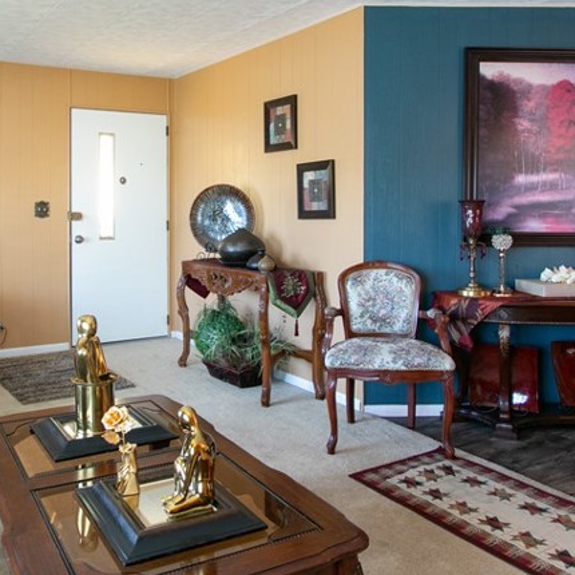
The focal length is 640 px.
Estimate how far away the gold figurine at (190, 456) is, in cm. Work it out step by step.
Opposite edges: (190, 406), (173, 517)
Actual span: about 28.3 cm
Apparent span = sqrt((190 - 173)^2 + (517 - 406)^2) = 112 px
Distance from the camera = focal length * actual span / apparent span = 640 * 28.3 / 112 = 161.7 cm
